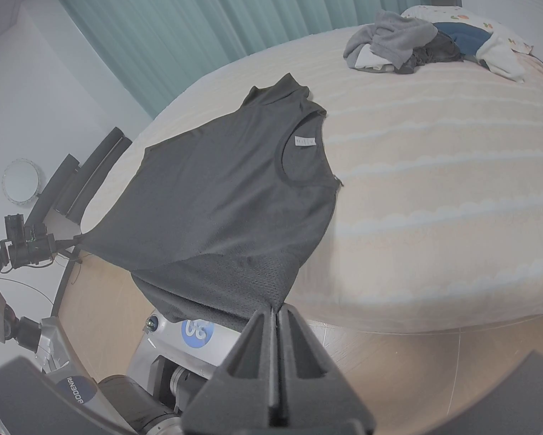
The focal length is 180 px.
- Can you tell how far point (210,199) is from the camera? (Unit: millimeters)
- about 273 mm
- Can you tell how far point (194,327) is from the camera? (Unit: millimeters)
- about 364 mm
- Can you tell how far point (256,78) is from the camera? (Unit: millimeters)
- about 592 mm
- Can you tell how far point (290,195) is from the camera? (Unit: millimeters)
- about 222 mm
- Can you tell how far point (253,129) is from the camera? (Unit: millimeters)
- about 354 mm
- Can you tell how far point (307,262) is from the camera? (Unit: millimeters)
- about 189 mm
